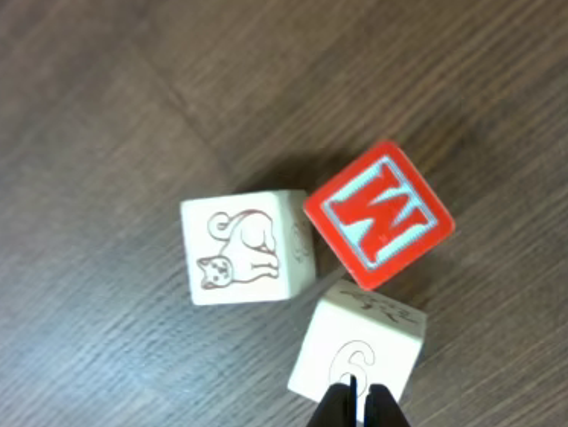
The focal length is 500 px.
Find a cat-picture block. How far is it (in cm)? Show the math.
Position in the image: (247, 229)
Edge pixels: (243, 194), (254, 301)
Apparent size = sqrt((254 - 243)**2 + (301 - 194)**2) = 108 px
True size ~ 3.0 cm
Depth = focal length * true size / apparent size = 500 * 3.0 / 108 = 13.9 cm
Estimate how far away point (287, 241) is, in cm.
13.8
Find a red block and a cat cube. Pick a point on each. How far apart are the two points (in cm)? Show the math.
Red block: at (382, 220), depth ~ 13.1 cm
Cat cube: at (366, 333), depth ~ 13.3 cm
Offset in the image plane ~ 3.1 cm
Depth offset = 13.3 - 13.1 = 0.2 cm
Distance = sqrt(offset in the image plane**2 + depth offset**2) = sqrt(3.1**2 + 0.2**2) = 3.1 cm
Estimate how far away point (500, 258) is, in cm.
15.6
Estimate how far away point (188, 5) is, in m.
0.17
